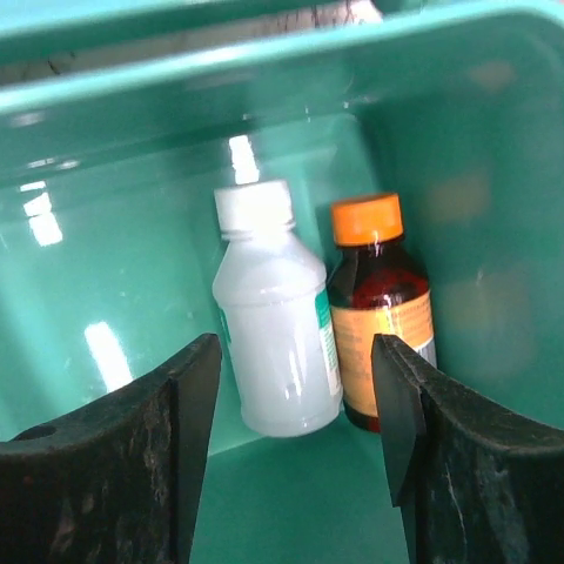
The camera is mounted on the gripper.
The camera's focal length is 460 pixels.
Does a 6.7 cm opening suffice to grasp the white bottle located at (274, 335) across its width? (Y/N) Y
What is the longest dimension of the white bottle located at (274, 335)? Approx. 10.0 cm
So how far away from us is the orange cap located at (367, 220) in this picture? Approx. 17.8 cm
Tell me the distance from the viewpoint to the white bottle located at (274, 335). Approx. 17.8 cm
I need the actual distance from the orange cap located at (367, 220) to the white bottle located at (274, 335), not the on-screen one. Approx. 5.7 cm
